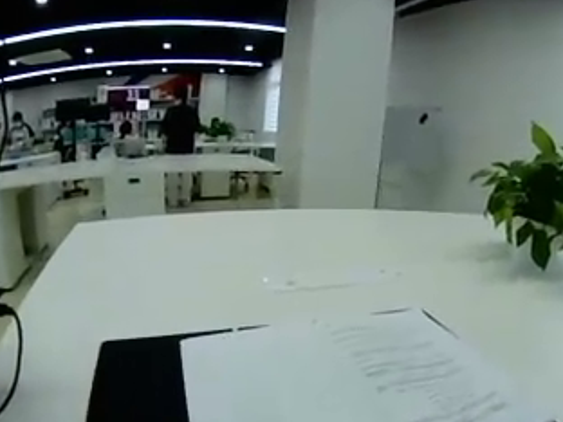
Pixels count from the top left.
farther from viewpoint pixel x=426, y=419 vs pixel x=378, y=94 ... pixel x=378, y=94
viewer distance to pixel x=46, y=345 ... 42.3 cm
pixel x=201, y=65 depth beyond pixel x=150, y=329 ... 623.1 cm
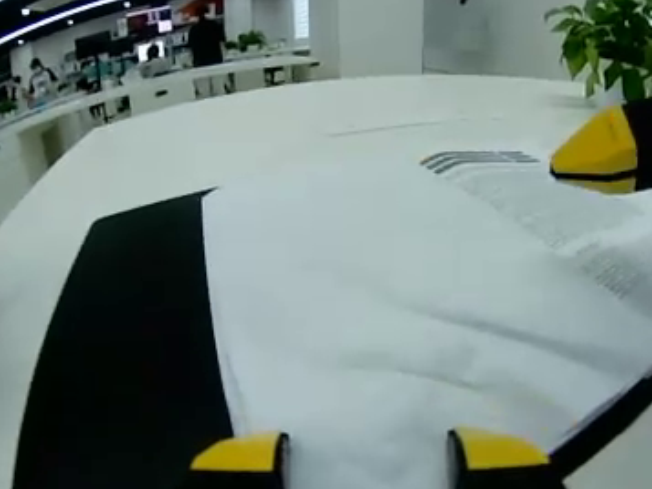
farther from viewpoint pixel x=402, y=426 vs pixel x=554, y=176 ... pixel x=554, y=176
viewer distance to pixel x=269, y=258 ... 22.3 cm
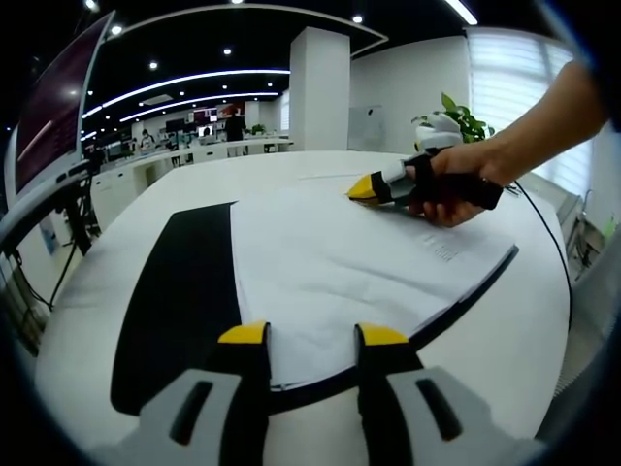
farther from viewpoint pixel x=261, y=274 vs pixel x=189, y=360 ... pixel x=261, y=274
viewer distance to pixel x=454, y=101 ... 167.9 cm
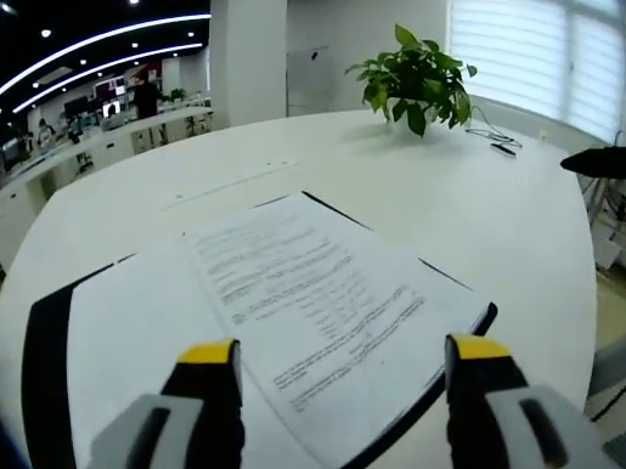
farther from viewpoint pixel x=483, y=150 vs pixel x=361, y=366 ... pixel x=483, y=150
viewer distance to pixel x=319, y=199 ... 37.5 cm
